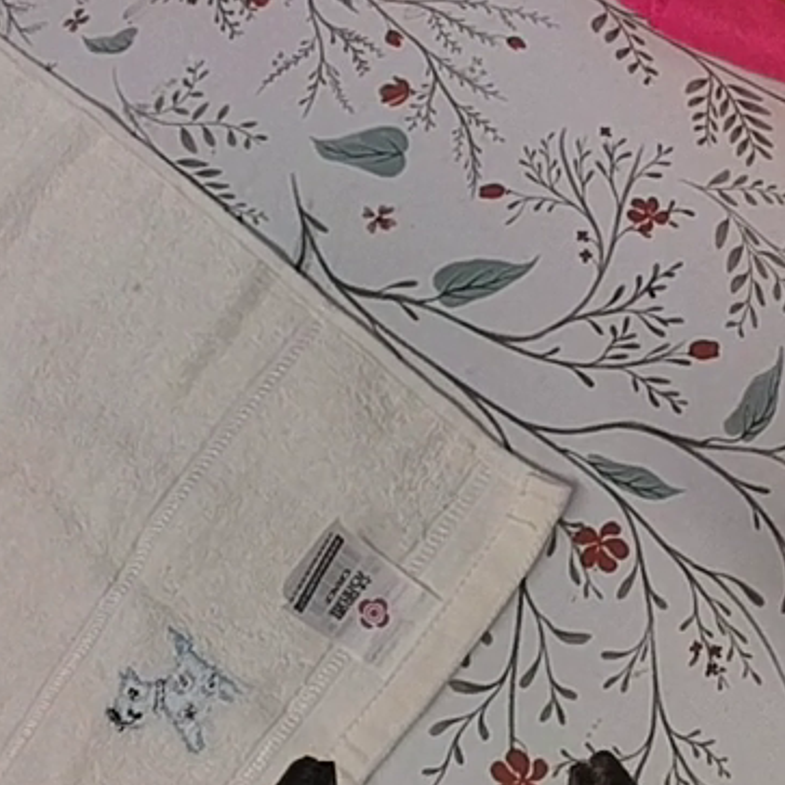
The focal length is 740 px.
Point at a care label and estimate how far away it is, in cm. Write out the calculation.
Location: (344, 589)
Edge pixels: (306, 561), (406, 637)
Size in the image = √((406 - 306)² + (637 - 561)²) = 126 px
True size ≈ 3.8 cm
Distance from the camera = focal length · true size / size in the image = 740 · 3.8 / 126 = 22.3 cm
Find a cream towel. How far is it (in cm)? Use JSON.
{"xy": [65, 435], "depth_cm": 23.4}
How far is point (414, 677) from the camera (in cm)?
21.2
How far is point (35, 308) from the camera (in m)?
0.243
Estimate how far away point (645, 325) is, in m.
0.221
